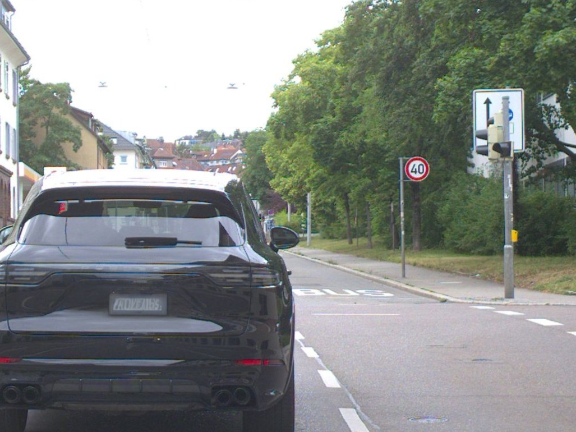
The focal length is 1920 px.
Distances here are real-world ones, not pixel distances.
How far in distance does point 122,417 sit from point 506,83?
29796 millimetres

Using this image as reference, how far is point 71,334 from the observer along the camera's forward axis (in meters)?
10.8

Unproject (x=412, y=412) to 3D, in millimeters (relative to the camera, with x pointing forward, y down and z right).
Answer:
(13914, 1404, 900)

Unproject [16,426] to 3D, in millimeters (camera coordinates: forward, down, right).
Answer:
(11267, 1229, -1596)

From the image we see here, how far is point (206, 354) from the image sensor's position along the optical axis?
10775mm

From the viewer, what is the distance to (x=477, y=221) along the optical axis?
6794cm

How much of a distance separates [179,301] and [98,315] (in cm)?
46

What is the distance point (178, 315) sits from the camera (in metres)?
10.8

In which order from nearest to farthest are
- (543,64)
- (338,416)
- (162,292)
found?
1. (162,292)
2. (338,416)
3. (543,64)

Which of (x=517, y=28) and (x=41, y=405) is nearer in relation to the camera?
(x=41, y=405)

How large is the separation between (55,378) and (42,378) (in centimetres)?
15

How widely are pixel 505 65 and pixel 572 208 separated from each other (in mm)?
18213

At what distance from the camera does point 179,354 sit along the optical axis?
10719 millimetres

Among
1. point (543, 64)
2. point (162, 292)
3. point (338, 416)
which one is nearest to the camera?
point (162, 292)

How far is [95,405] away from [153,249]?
3.09 feet

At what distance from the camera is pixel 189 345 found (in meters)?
10.7

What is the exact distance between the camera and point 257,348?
1072cm

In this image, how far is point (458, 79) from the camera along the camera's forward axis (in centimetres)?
4854

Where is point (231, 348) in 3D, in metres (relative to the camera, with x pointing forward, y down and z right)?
(10.79, 0.74, -0.32)

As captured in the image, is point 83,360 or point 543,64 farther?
point 543,64

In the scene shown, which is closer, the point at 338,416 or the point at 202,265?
the point at 202,265

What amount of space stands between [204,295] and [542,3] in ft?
95.1

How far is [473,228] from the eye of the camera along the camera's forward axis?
223ft
